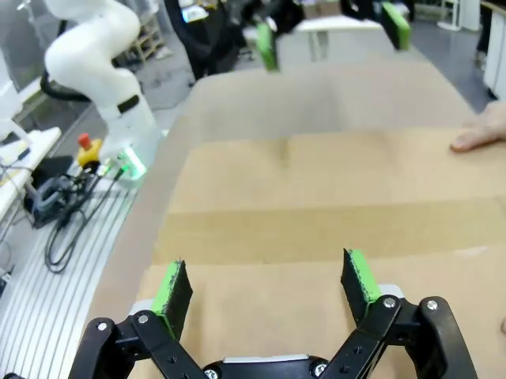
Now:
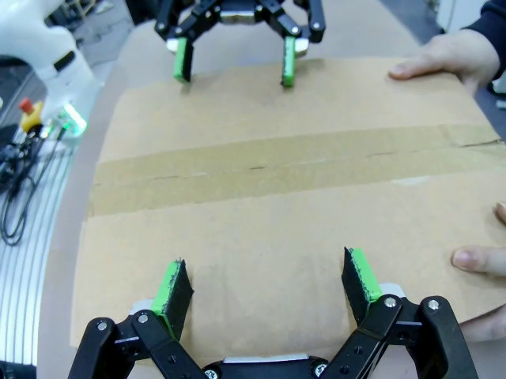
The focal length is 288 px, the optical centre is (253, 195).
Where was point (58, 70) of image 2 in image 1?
[122, 112]
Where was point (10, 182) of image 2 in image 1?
[61, 212]
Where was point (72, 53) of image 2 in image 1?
[136, 97]
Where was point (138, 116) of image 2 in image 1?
[208, 172]
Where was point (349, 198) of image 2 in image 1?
[411, 270]
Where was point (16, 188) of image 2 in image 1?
[66, 219]
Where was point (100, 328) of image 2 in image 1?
on the gripper
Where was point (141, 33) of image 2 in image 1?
[204, 86]
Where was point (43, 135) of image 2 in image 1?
[99, 172]
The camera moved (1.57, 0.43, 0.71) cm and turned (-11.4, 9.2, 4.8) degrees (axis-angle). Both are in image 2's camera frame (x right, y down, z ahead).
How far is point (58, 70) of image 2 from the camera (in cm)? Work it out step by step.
Same point in image 1: (122, 112)
Lens distortion: too large to triangulate
Depth ~ 45.6 cm
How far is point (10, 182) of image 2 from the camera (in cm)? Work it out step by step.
Same point in image 1: (61, 212)
Lens distortion: too large to triangulate
Depth ~ 54.0 cm
